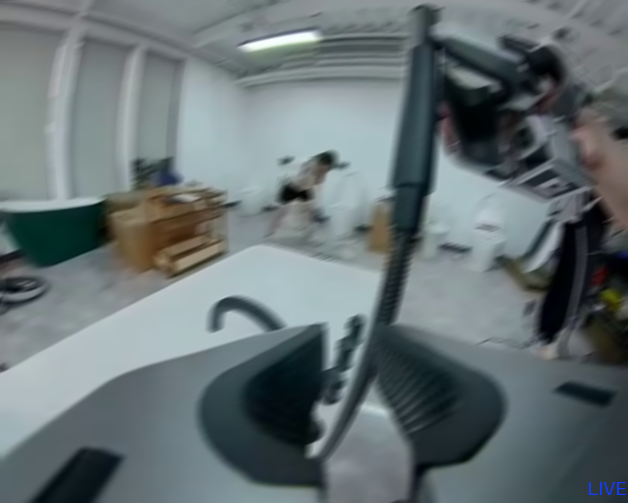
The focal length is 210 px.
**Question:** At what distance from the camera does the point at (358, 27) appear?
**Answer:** The camera is 1.8 metres from the point at (358, 27).

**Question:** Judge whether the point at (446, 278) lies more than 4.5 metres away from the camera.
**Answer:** No.

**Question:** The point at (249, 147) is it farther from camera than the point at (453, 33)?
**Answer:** Yes.

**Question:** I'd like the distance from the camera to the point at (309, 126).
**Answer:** 3.5 metres, roughly.

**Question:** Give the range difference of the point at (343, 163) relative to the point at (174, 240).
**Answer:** Something like 1.3 metres.

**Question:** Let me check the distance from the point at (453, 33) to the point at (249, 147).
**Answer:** I get 4.8 metres.

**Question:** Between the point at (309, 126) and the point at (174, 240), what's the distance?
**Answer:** About 2.9 metres, straight-line.

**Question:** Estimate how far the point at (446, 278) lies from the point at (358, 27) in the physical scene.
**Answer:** I get 3.4 metres.

